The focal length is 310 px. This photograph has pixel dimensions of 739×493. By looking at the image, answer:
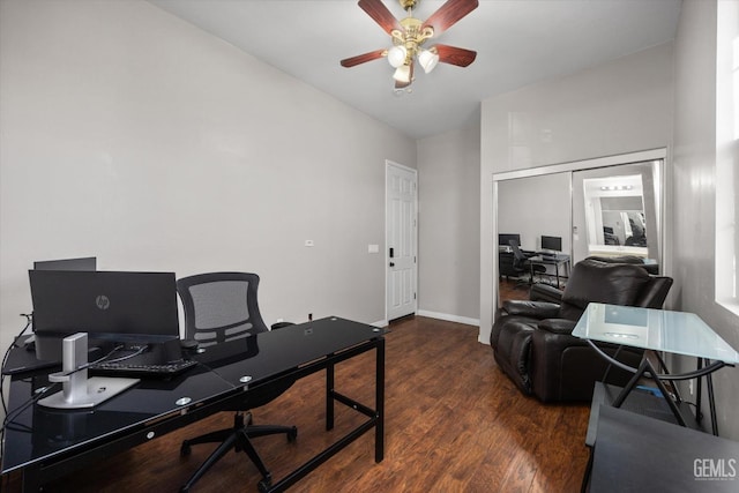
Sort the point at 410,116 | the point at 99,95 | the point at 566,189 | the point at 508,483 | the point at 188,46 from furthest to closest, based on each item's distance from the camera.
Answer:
the point at 410,116 > the point at 566,189 > the point at 188,46 > the point at 99,95 > the point at 508,483

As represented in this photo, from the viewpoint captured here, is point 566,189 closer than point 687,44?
No

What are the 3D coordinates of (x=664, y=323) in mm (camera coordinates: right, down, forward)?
(1479, 388, 1529)

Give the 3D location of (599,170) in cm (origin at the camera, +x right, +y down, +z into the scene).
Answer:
(233, -77, 309)

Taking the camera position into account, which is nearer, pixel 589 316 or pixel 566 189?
pixel 589 316

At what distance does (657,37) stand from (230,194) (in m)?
3.96

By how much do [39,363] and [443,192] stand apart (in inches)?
183

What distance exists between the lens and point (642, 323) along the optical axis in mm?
1528

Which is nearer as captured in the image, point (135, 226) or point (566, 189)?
point (135, 226)

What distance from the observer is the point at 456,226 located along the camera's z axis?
15.6ft

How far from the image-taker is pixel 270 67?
3051mm

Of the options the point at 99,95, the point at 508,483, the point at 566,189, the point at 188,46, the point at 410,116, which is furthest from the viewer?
the point at 410,116

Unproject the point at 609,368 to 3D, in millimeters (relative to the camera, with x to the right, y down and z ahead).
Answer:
(1627, 831, 2072)

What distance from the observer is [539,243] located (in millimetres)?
3535

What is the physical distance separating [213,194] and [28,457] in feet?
7.23

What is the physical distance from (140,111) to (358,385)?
2744mm

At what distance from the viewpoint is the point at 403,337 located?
4.03 meters

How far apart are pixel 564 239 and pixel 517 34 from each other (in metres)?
2.08

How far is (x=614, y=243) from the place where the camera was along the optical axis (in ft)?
9.88

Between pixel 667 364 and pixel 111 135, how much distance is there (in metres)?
4.80

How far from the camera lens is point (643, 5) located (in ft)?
7.36

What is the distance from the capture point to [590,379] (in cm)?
230

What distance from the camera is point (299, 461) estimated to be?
176cm
